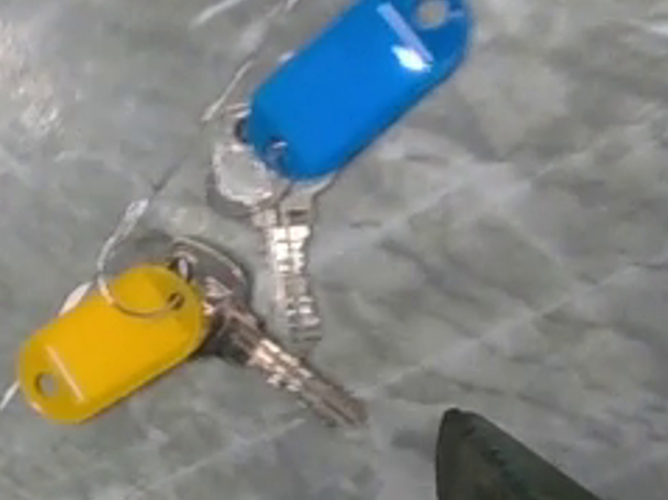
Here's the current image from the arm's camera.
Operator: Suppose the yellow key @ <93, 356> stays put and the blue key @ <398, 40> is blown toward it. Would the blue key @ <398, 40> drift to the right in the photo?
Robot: no
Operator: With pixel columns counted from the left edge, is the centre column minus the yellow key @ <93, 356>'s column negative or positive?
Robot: positive
